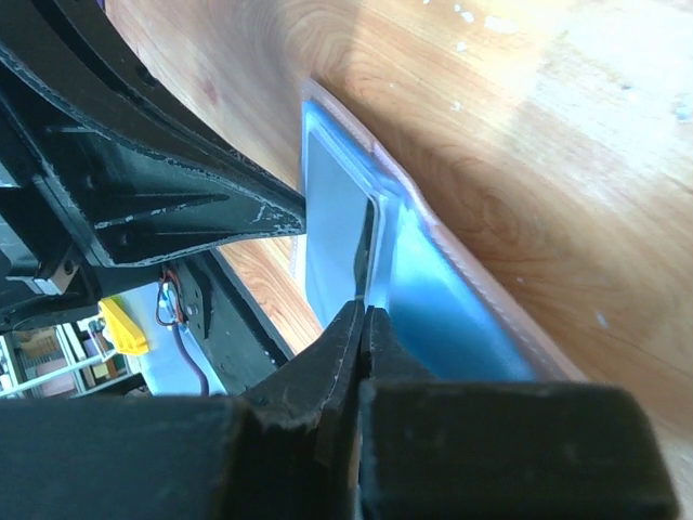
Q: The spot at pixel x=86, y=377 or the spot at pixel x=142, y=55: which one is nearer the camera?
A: The spot at pixel x=142, y=55
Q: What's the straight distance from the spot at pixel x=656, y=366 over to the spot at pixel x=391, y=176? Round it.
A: Roughly 0.09 m
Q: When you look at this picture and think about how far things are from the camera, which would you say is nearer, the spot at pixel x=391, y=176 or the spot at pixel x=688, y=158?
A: The spot at pixel x=688, y=158
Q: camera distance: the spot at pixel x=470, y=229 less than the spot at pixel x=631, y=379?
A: No
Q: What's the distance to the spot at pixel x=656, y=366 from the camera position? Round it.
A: Roughly 0.10 m
